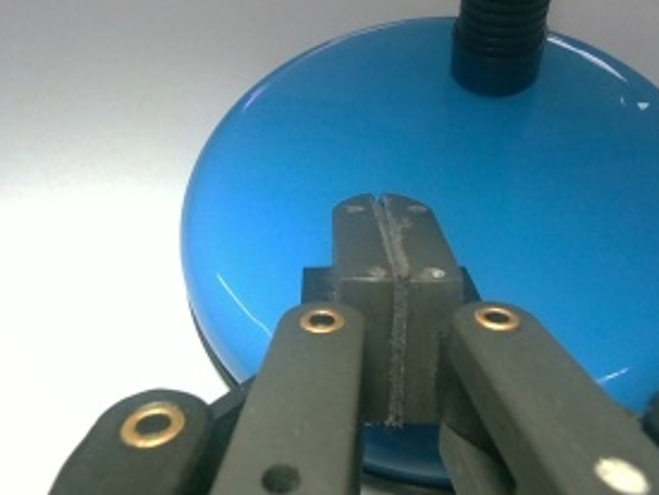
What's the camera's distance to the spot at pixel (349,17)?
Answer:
21.1 centimetres
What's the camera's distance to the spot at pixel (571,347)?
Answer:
10.3 centimetres
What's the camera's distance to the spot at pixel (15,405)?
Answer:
13.3 centimetres
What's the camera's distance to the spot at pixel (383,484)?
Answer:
11.4 centimetres
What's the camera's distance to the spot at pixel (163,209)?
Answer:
16.5 centimetres
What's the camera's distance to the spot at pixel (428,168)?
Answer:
13.2 centimetres
